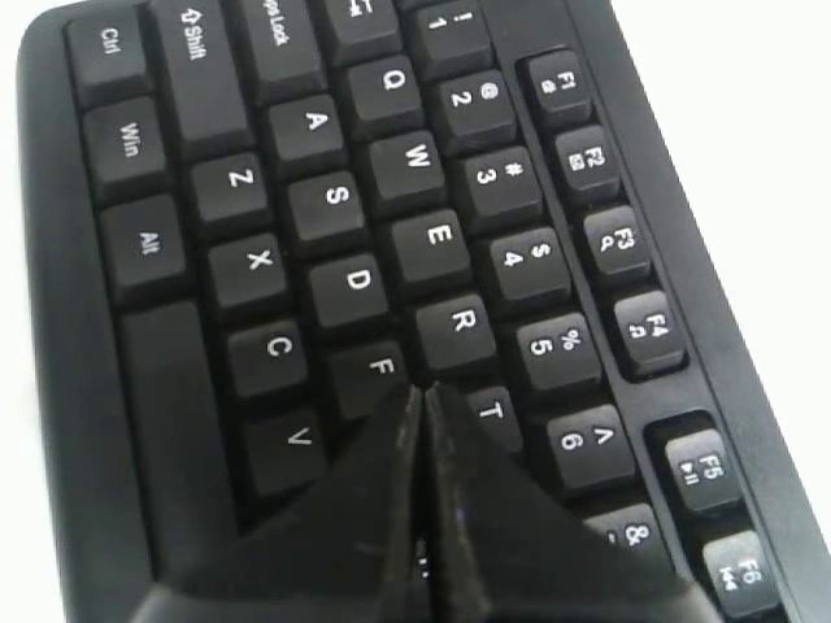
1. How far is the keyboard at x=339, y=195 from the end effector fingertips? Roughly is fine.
6 cm
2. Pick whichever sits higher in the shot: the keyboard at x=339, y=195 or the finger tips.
the keyboard at x=339, y=195
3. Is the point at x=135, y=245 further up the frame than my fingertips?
yes
